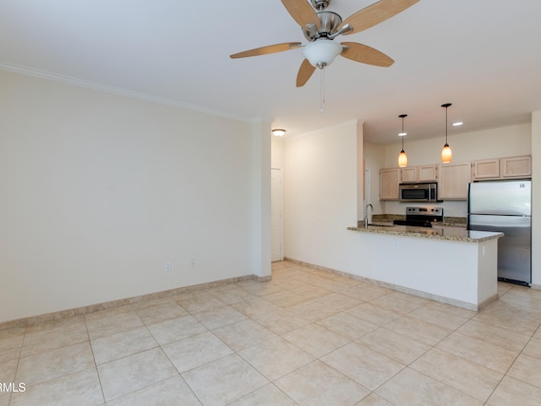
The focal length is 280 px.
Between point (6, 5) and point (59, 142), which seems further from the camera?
point (59, 142)

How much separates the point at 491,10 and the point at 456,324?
3.04 meters

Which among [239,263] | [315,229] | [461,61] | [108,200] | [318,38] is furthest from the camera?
[315,229]

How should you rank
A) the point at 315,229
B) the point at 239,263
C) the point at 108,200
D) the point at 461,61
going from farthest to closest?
the point at 315,229 → the point at 239,263 → the point at 108,200 → the point at 461,61

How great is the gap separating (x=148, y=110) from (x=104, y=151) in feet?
2.74

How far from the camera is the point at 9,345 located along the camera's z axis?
2.57 m

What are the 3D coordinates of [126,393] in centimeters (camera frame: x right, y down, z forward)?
(-105, 139, 199)

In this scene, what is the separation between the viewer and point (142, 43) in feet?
8.14

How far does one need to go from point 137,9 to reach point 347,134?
12.5 feet

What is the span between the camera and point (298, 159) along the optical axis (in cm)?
604

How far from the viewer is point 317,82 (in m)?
3.29

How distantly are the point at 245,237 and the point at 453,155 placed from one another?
15.4ft

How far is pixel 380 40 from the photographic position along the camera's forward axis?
248 centimetres

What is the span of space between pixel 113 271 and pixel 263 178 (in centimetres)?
264

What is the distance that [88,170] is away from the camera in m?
3.34

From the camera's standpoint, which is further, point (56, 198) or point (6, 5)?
point (56, 198)

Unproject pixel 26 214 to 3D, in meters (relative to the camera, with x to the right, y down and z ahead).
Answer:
(-2.70, 0.13, 2.97)

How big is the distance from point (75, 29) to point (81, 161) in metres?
1.54

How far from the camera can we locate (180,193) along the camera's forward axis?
13.4ft

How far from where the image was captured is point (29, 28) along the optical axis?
2.26 meters

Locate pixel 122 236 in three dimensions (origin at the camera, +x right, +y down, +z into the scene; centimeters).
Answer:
(-196, 44, 359)

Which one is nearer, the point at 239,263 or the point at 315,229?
the point at 239,263

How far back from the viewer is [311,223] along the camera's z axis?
5778 millimetres
